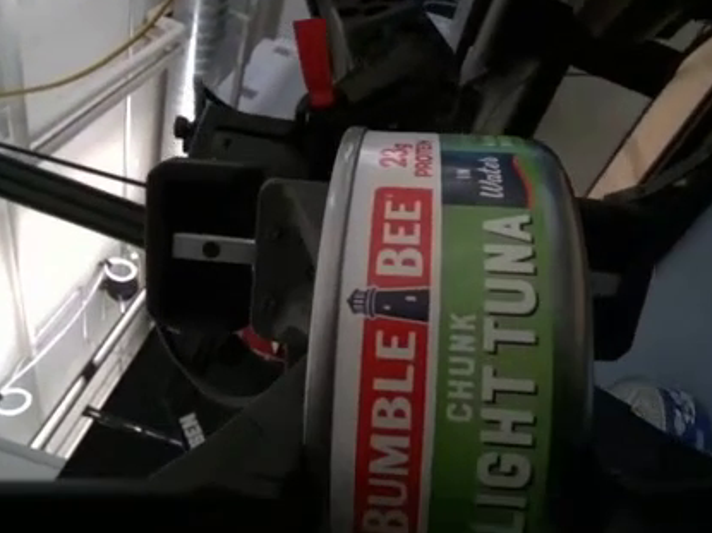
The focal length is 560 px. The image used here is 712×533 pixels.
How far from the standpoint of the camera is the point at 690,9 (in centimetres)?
35.2

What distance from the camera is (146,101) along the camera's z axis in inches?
173.81

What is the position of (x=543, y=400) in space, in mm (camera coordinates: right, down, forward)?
(24, 17, 72)

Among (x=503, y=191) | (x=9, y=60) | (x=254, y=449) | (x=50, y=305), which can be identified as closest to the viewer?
(x=254, y=449)

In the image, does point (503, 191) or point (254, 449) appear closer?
point (254, 449)

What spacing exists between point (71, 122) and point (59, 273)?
120.1cm

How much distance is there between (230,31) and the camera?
4.070m

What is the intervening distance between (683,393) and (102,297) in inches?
188.06

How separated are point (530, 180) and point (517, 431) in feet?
0.128

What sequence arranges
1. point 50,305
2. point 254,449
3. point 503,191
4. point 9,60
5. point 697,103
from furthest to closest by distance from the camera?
1. point 50,305
2. point 9,60
3. point 697,103
4. point 503,191
5. point 254,449

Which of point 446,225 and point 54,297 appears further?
point 54,297

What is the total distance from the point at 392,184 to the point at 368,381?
3.2 centimetres

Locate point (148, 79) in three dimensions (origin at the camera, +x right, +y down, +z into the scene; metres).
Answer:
(-1.567, -1.411, 4.182)

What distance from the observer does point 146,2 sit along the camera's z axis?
13.292 ft

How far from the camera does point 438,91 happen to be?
0.279m

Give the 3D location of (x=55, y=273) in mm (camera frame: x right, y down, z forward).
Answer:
(-2223, 51, 4107)

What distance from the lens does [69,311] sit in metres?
4.346

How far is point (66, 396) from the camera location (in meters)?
4.311

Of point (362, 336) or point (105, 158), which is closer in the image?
point (362, 336)

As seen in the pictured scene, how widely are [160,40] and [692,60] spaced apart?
167.92 inches

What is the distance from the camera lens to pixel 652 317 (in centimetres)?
44.4

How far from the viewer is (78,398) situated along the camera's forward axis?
4.340 metres
